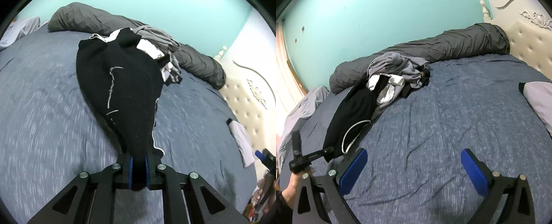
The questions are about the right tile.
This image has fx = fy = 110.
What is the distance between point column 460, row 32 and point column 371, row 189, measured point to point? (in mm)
about 1156 millimeters
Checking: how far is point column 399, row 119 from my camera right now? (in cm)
about 42.9 centimeters
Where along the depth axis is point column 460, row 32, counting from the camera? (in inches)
about 28.8 inches
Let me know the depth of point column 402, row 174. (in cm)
about 26.4 centimeters
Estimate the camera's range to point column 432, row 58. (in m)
about 0.777 meters
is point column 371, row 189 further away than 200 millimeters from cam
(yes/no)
yes
